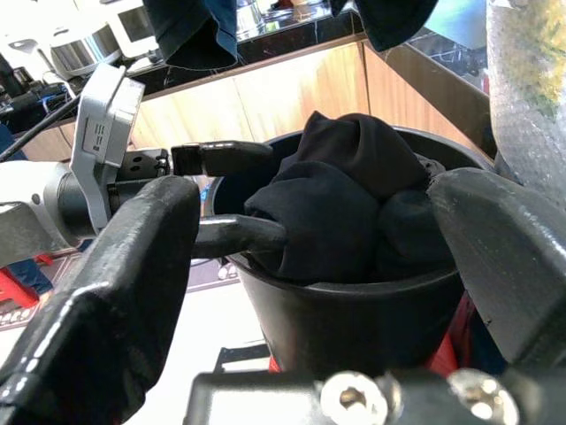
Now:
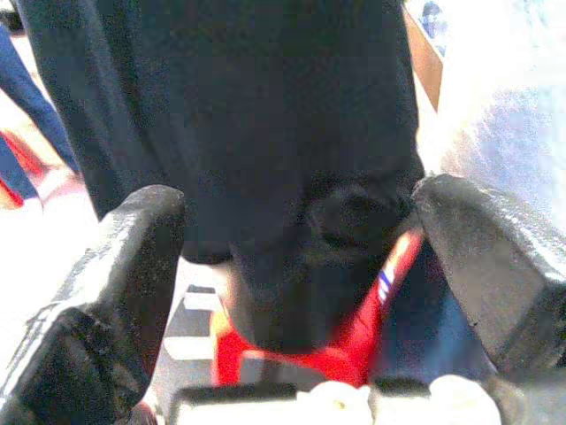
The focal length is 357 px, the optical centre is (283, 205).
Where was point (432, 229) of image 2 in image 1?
on the gripper
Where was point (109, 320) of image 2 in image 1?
on the gripper
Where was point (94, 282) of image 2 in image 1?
on the gripper
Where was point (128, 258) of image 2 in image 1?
on the gripper
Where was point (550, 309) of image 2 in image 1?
on the gripper
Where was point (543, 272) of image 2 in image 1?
on the gripper
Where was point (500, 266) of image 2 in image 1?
on the gripper
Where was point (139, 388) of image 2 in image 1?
on the gripper
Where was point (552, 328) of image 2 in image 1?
on the gripper
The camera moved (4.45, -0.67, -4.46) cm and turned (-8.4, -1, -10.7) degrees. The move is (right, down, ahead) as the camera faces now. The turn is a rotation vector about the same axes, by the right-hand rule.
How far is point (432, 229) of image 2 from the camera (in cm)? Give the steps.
Match in image 1: it moves with the camera, so can't triangulate
Estimated depth ≈ 9.4 cm
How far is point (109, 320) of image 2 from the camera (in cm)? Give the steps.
Match in image 1: it moves with the camera, so can't triangulate
Estimated depth ≈ 5.6 cm
